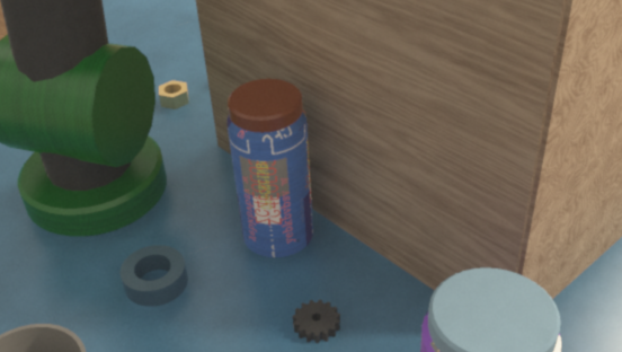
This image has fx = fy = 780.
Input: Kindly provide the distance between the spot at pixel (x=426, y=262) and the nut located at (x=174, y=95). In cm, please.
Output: My estimate is 38 centimeters.
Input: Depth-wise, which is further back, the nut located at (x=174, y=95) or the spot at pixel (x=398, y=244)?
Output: The farther one is the nut located at (x=174, y=95).
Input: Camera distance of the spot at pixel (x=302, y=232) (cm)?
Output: 68 centimeters, roughly.
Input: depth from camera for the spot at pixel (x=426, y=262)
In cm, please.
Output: 64 centimeters, roughly.
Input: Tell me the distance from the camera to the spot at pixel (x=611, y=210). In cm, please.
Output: I'd say 64 centimeters.
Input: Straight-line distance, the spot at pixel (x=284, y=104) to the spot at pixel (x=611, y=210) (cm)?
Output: That's roughly 28 centimeters.
